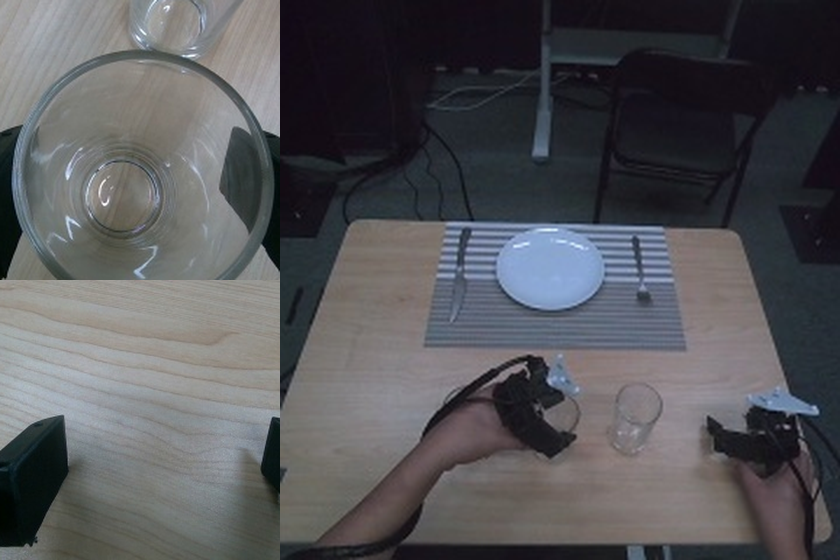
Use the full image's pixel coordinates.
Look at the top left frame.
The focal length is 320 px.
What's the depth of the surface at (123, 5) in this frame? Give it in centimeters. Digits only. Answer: 20.9
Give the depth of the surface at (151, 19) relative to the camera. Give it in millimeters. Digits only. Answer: 191
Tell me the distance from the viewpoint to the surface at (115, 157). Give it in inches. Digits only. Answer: 6.8
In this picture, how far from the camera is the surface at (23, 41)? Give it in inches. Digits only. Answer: 7.7
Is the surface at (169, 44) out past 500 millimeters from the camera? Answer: no
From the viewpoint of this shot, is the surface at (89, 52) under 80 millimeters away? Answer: no
